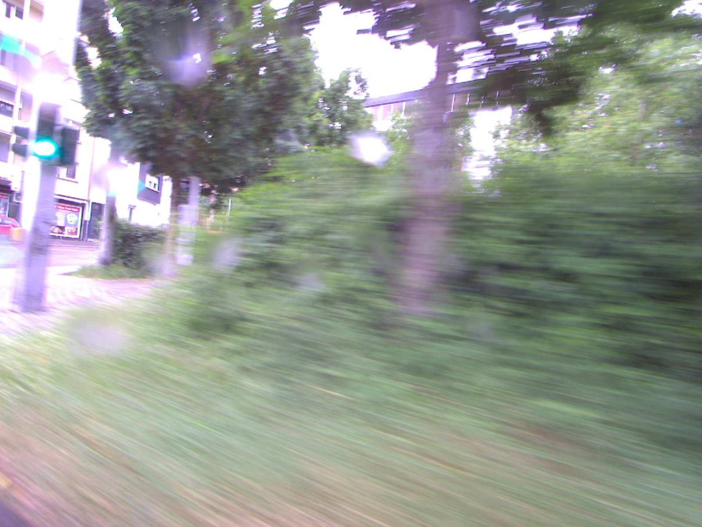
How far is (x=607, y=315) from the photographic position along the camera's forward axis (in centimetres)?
290

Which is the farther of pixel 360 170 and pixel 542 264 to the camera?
pixel 360 170

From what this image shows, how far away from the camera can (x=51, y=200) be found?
21.1 feet

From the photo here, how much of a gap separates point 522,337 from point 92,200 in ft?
127

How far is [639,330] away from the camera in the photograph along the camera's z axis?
2.87m

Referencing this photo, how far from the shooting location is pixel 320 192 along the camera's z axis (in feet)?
13.1

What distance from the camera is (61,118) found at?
6.50 meters

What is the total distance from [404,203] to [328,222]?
638mm

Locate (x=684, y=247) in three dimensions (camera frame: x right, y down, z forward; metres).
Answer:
(2.35, -0.11, 3.19)

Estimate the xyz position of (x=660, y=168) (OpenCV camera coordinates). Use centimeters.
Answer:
(207, -61, 303)

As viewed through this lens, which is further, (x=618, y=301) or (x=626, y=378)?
(x=618, y=301)

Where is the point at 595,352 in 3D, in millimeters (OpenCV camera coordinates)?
(1422, 504, 2593)

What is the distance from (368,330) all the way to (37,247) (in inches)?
236

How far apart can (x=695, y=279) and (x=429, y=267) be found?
5.29 feet

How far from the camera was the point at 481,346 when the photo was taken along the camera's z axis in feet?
9.84

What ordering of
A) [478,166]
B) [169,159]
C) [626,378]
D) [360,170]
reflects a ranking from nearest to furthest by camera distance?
1. [626,378]
2. [478,166]
3. [360,170]
4. [169,159]

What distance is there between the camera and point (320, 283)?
9.99 feet

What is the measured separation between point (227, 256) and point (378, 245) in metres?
1.23

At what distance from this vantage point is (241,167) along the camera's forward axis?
15.0m

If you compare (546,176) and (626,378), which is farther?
(546,176)

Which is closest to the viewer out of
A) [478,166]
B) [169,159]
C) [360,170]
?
[478,166]

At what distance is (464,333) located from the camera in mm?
2821

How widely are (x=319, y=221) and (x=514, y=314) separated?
5.37 feet
